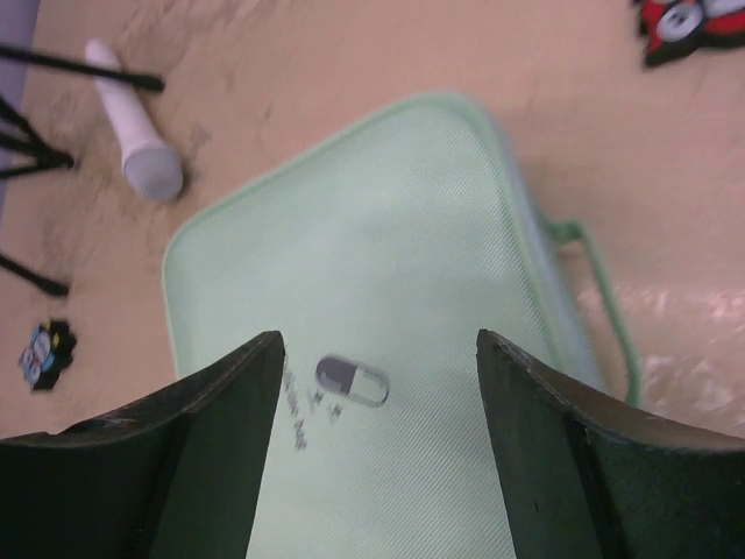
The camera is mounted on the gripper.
Edge to edge, the pill logo near (361, 383) spans 17 mm.
